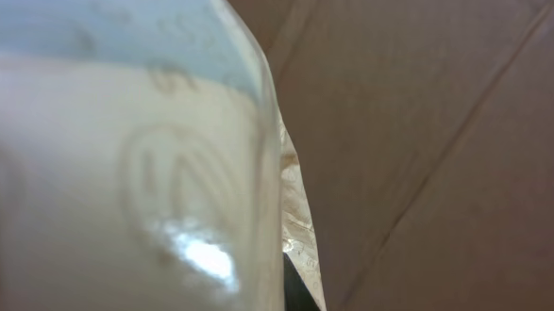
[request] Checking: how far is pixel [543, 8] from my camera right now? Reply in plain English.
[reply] The camera is 21.0 centimeters from pixel [543, 8].
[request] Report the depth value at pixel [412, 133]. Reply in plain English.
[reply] Close to 23.0 centimeters.
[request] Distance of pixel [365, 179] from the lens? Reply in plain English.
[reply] About 23.8 centimeters from the camera.
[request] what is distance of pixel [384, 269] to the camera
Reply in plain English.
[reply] Estimated at 24.0 centimeters.
